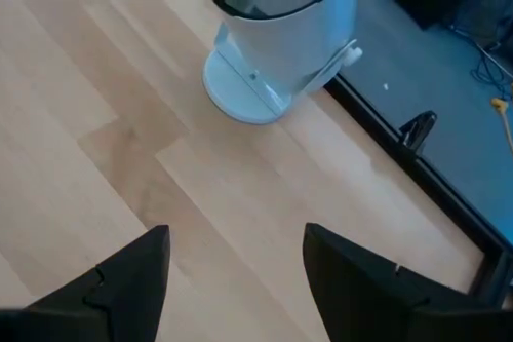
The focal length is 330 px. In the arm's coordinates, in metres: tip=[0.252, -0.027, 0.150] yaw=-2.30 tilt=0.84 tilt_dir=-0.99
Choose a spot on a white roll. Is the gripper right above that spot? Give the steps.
White roll: pixel (277, 46)
Going straight down, the gripper lands at: (162, 298)
Error right in the picture ≈ 0.060 m
Error up in the picture ≈ 0.170 m
Picture right, in the arm's axes = (cos(yaw), sin(yaw)) = (cos(-2.30), sin(-2.30)) = (-0.666, -0.746)
Picture up, in the arm's axes = (-sin(yaw), cos(yaw)) = (0.746, -0.666)
Move = error right × picture right + error up × picture up = 0.060 × (-0.666, -0.746) + 0.170 × (0.746, -0.666) = (0.087, -0.158) m
Goal = tip + move = (0.252, -0.027) + (0.087, -0.158) = (0.339, -0.185) m
Length of the move = √(0.087² + (-0.158)²) = 0.180 m
Lined up (within 0.02 m)? 0.180 ≥ 0.02, so no
